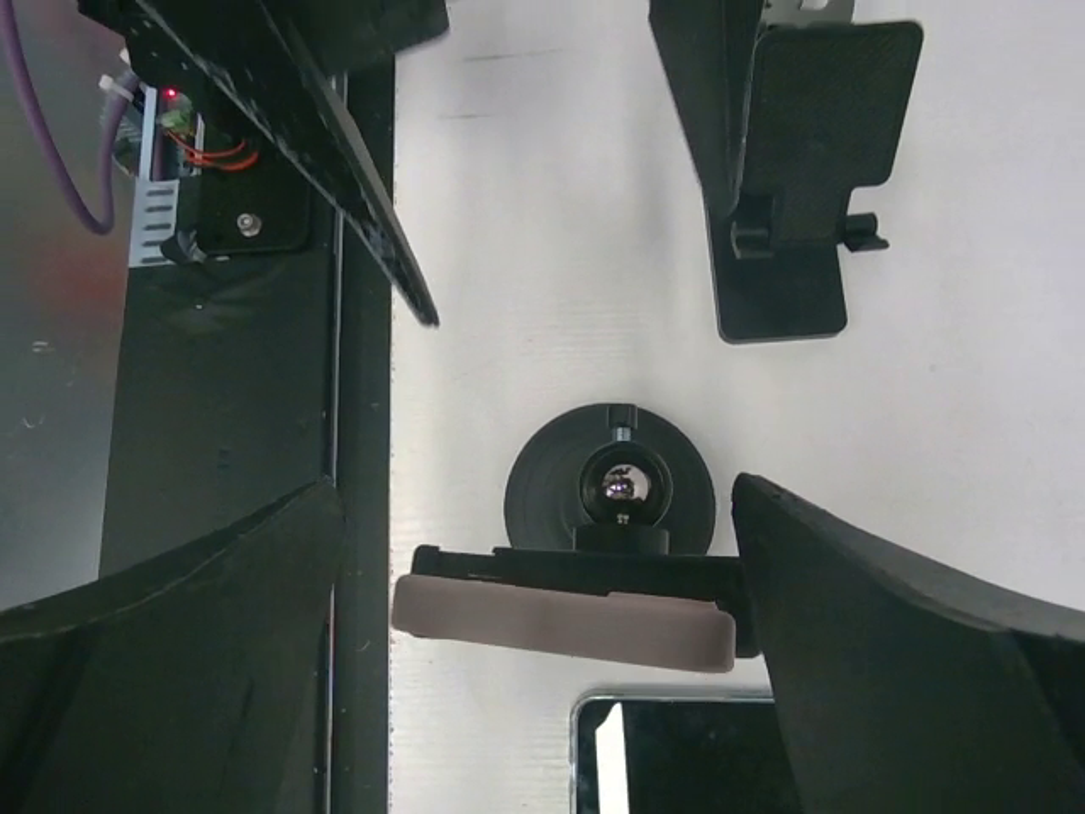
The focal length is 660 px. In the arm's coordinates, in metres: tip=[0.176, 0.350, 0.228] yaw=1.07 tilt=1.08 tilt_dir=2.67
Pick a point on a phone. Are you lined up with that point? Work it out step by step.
Phone: pixel (665, 753)
Where the gripper would land if lowered straight down: (564, 525)
Offset right in the picture ≈ 0.049 m
Offset up in the picture ≈ -0.113 m
Picture right, in the arm's axes = (cos(yaw), sin(yaw)) = (cos(1.07), sin(1.07)) = (0.480, 0.877)
Picture up, in the arm's axes = (-sin(yaw), cos(yaw)) = (-0.877, 0.480)
Move = offset right * picture right + offset up * picture up = 0.049 * (0.480, 0.877) + (-0.113) * (-0.877, 0.480) = (0.123, -0.011) m
Target = tip + move = (0.176, 0.350) + (0.123, -0.011) = (0.299, 0.339) m
Distance to move = sqrt(0.123^2 + (-0.011)^2) = 0.123 m
Lined up (within 0.02 m)? 0.123 >= 0.02, so no
